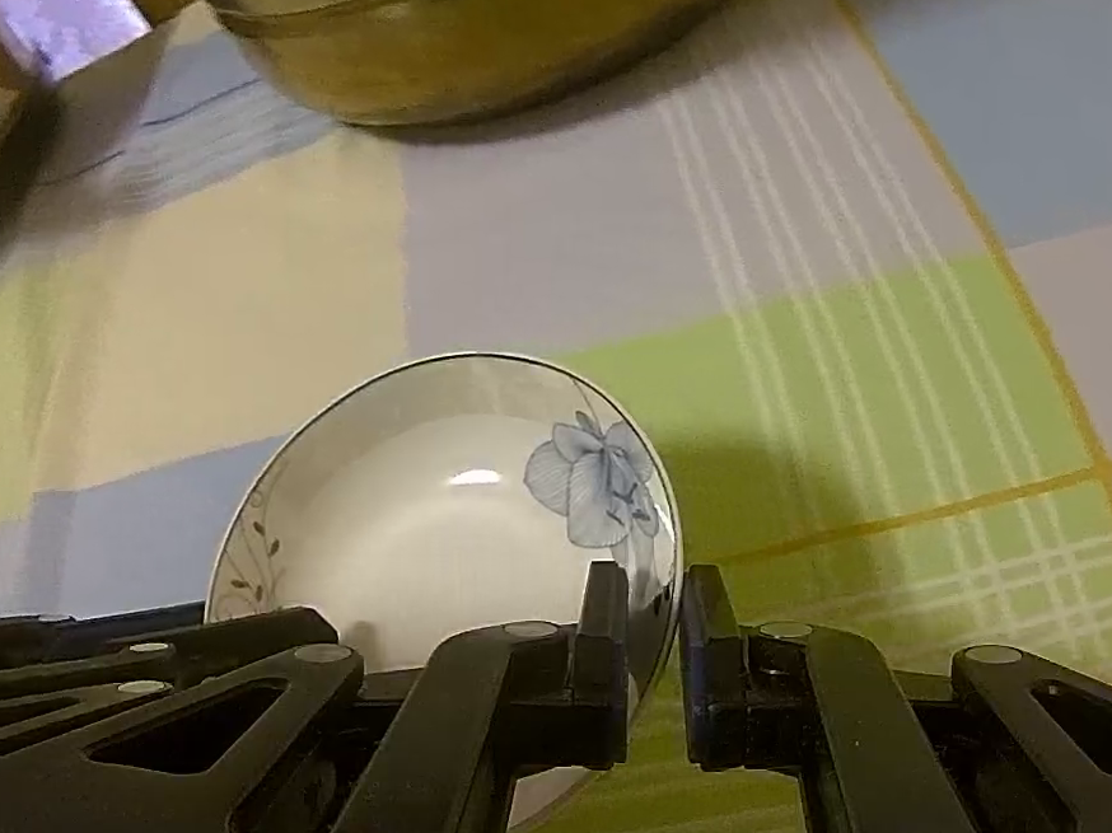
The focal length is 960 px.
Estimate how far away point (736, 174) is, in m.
0.291
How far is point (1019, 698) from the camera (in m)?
0.080
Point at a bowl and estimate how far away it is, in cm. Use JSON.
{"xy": [458, 492], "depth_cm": 18.1}
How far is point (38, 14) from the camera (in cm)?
48.7
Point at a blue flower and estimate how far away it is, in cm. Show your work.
Location: (592, 476)
Edges: (555, 424), (632, 532)
Size in the image = sqrt((632 - 555)**2 + (532 - 424)**2) = 133 px
Real size ~ 2.5 cm
Distance from the camera = focal length * real size / size in the image = 960 * 2.5 / 133 = 18.0 cm
